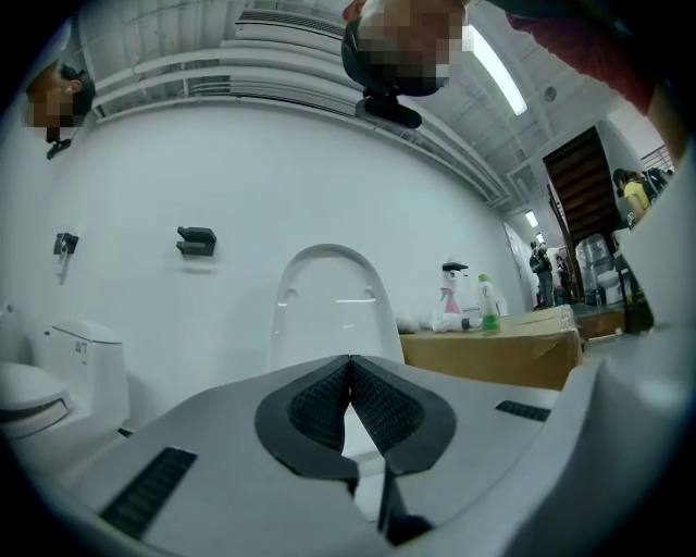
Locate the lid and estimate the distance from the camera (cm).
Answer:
[333,293], 55.8 cm

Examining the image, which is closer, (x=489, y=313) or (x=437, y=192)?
(x=489, y=313)

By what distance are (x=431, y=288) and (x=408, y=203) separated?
2.589 feet

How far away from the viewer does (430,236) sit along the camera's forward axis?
137.2cm

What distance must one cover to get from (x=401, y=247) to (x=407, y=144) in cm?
151.6

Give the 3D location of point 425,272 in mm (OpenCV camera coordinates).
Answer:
(615, -35, 1218)

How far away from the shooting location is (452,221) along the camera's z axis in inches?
65.49

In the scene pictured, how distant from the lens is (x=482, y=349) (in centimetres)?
27.9

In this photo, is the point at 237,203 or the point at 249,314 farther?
the point at 237,203

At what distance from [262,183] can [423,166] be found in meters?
1.955

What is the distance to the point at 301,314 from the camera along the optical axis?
49.9 cm

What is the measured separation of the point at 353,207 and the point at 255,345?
1.029 meters

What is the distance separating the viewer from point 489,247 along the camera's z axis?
202.1 centimetres

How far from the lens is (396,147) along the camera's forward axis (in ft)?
5.449

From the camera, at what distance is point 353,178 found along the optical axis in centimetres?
118.4

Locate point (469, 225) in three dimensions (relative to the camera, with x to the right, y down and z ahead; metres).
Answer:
(1.632, -0.690, 1.855)

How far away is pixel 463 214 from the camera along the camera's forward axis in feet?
6.142

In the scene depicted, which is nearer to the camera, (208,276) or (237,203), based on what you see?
(208,276)
